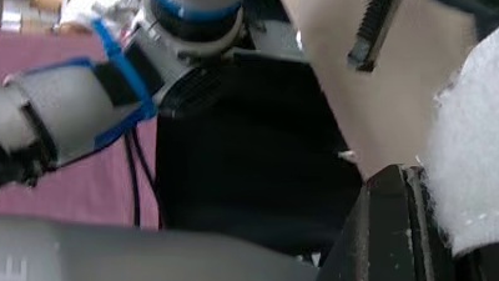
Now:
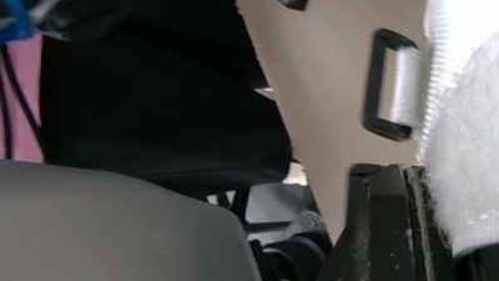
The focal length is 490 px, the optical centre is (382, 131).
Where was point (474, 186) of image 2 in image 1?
moved
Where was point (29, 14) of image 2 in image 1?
[152, 98]
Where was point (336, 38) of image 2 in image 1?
[404, 99]
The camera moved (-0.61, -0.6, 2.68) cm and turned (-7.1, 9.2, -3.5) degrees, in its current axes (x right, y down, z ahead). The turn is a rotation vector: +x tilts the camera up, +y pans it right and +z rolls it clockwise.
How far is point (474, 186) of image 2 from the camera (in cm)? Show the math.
In image 1: it moved, so can't triangulate
Depth ≈ 6.6 cm
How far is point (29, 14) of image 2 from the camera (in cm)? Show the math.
In image 1: (152, 98)
Lens distortion: too large to triangulate
Depth ≈ 27.7 cm
